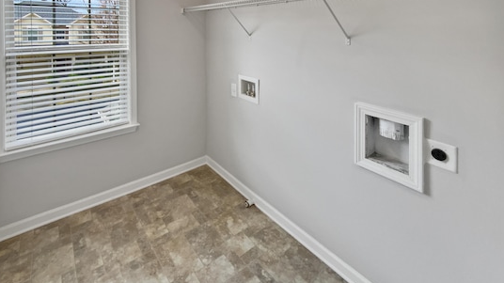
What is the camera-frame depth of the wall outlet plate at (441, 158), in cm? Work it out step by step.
Opposite edges: (425, 139), (456, 173)
Real size across the line of sight ≈ 22.0 cm
Size in the image = √((456 - 425)² + (173 - 139)²) = 46 px
Focal length ≈ 280 px
Distance from the camera = focal length · real size / size in the image = 280 · 22.0 / 46 = 133.9 cm
